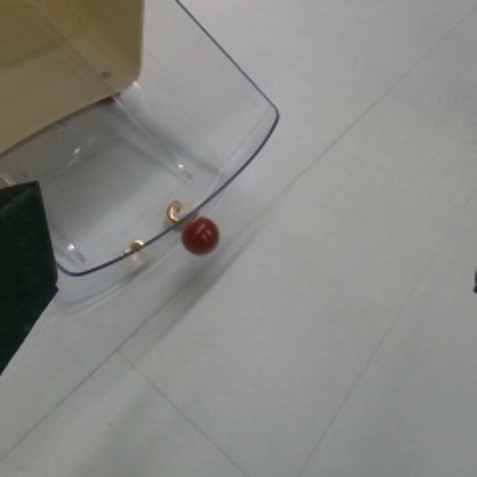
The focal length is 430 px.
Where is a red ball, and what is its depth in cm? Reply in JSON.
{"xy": [199, 235], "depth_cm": 18.8}
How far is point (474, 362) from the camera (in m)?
0.223
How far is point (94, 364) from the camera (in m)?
0.183
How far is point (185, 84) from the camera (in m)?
0.283
